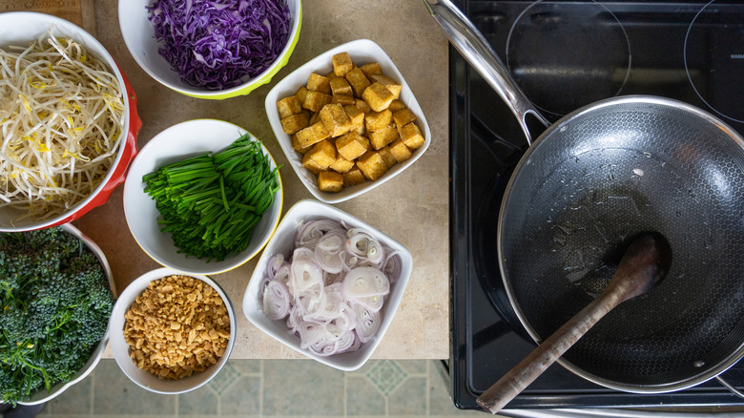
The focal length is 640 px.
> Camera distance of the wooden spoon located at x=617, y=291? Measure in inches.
Along the camera's viewing axis, the wooden spoon located at x=617, y=291 is 24.2 inches out.
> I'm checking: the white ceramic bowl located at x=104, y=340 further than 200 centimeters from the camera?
no
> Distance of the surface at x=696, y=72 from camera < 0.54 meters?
no
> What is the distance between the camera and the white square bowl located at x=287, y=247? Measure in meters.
The z-distance from the camera to the white square bowl located at x=287, y=247 is 0.698 meters.
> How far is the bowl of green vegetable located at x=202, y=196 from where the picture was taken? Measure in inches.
In camera coordinates, the bowl of green vegetable located at x=202, y=196 has a depth of 26.6 inches.
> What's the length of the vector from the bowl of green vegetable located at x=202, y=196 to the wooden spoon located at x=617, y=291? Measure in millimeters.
Measured point to point, the bowl of green vegetable located at x=202, y=196 and the wooden spoon located at x=617, y=291 are 427 millimeters apart.
